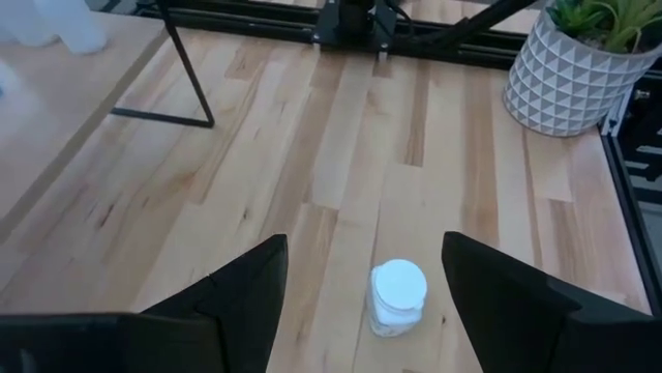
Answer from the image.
If the potted plant at (592, 50) were shoved straight away from the white bottle at (398, 284), which way would it slide in the camera's view, right or left?
Answer:
right
Starting at the small bottle at (22, 21) in the picture, which direction, left or right, leads horizontally to the potted plant at (592, 50)?
Answer:
right
